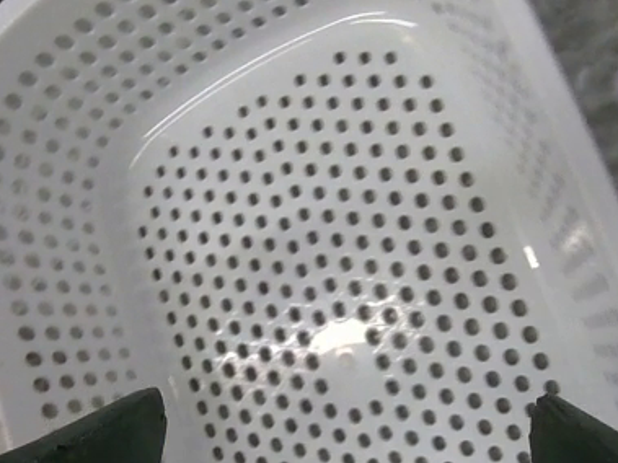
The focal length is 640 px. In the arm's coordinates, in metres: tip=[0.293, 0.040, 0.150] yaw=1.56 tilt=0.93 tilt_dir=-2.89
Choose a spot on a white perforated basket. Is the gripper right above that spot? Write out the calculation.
White perforated basket: at (284, 185)
Where the gripper would land: (460, 375)
Offset right in the picture ≈ -0.083 m
Offset up in the picture ≈ 0.088 m
Picture right, in the arm's axes = (cos(yaw), sin(yaw)) = (cos(1.56), sin(1.56)) = (0.011, 1.000)
Picture up, in the arm's axes = (-sin(yaw), cos(yaw)) = (-1.000, 0.011)
Move = offset right · picture right + offset up · picture up = -0.083 · (0.011, 1.000) + 0.088 · (-1.000, 0.011) = (-0.089, -0.082) m
Goal = tip + move = (0.293, 0.040) + (-0.089, -0.082) = (0.204, -0.042) m
Distance to move = √((-0.089)² + (-0.082)²) = 0.121 m
Lined up (within 0.02 m)? 0.121 ≥ 0.02, so no
